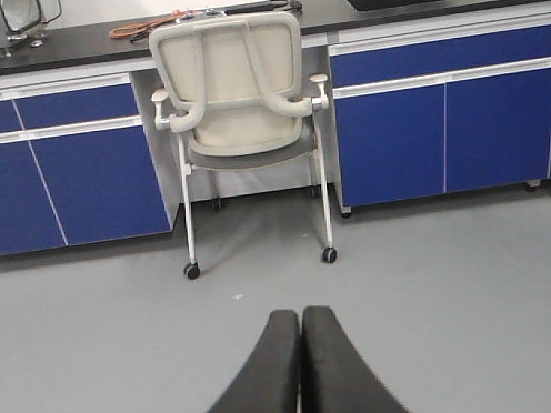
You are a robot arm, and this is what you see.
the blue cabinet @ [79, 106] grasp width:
0.105m
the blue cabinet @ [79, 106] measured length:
0.377m
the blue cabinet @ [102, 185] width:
0.377m
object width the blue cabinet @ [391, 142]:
0.374m
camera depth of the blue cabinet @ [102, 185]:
1.957m
